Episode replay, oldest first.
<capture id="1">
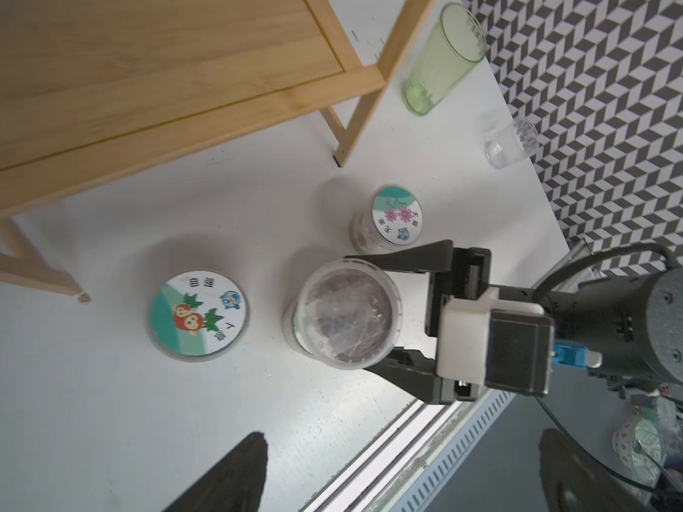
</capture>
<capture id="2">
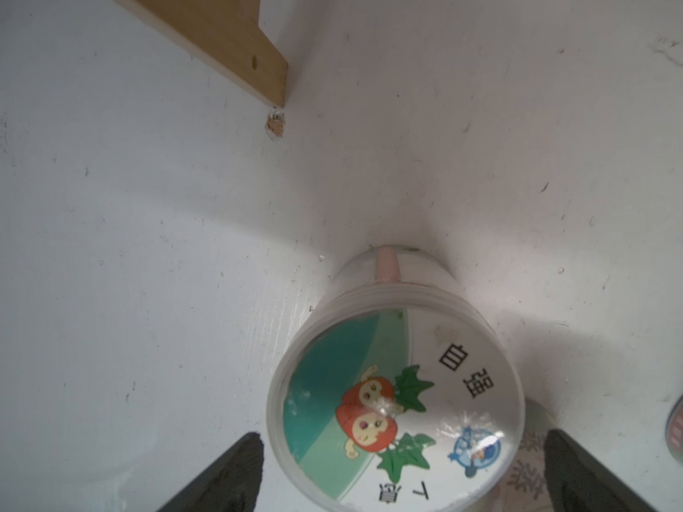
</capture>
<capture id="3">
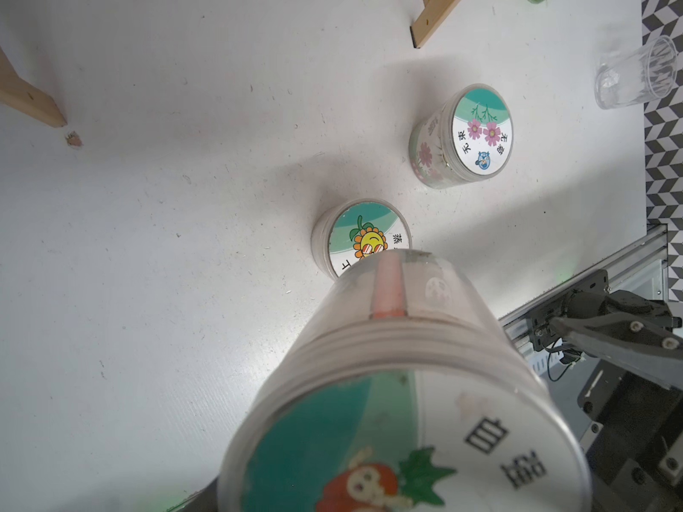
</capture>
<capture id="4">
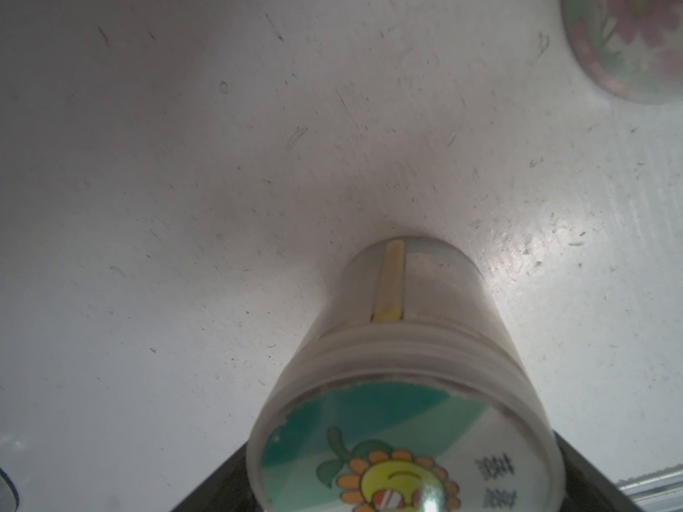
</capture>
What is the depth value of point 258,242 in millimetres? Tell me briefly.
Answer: Depth: 145 millimetres.
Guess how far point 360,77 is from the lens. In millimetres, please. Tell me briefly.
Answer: 111 millimetres, roughly.
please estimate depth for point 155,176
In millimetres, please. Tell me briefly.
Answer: About 145 millimetres from the camera.
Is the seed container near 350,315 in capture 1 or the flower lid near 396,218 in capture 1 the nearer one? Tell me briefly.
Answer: The seed container is nearer.
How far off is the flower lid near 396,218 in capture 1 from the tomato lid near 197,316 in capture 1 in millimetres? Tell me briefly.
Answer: It comes to 249 millimetres.
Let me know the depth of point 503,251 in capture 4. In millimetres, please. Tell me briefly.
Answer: 119 millimetres or so.
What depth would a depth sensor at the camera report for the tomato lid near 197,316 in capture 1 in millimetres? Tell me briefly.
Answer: 294 millimetres.
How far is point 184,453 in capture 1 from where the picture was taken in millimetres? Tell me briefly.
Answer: 342 millimetres.
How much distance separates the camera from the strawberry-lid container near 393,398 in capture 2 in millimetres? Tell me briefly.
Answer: The depth is 84 millimetres.
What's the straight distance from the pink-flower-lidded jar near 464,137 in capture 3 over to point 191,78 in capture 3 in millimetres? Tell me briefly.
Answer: Estimated: 255 millimetres.
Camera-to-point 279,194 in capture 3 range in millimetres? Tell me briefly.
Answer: 318 millimetres, roughly.
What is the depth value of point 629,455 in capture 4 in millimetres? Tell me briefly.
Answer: Roughly 143 millimetres.
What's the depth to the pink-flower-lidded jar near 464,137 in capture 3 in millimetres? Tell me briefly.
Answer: I'd estimate 273 millimetres.
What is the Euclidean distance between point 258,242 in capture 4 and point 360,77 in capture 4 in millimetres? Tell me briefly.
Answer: ~80 millimetres
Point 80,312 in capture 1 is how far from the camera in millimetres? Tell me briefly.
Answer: I'd estimate 344 millimetres.
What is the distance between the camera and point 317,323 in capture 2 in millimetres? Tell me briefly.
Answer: It's about 89 millimetres away.
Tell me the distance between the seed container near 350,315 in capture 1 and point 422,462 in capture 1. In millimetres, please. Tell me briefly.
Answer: About 369 millimetres apart.
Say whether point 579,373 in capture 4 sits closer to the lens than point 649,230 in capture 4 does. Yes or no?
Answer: No.
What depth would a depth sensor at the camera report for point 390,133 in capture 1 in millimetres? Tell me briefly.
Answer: Maybe 512 millimetres.
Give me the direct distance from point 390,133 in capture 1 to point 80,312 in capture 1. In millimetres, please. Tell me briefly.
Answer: That's roughly 469 millimetres.
